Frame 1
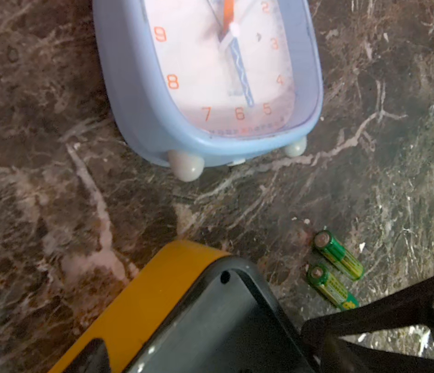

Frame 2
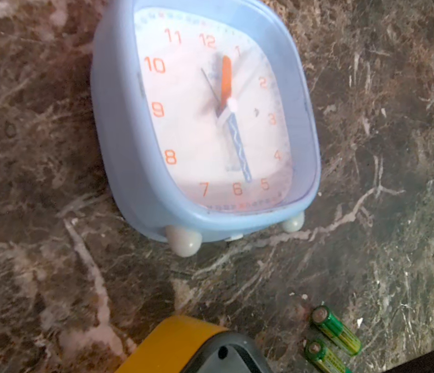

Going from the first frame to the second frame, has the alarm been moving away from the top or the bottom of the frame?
the top
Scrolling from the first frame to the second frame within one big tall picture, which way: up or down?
up
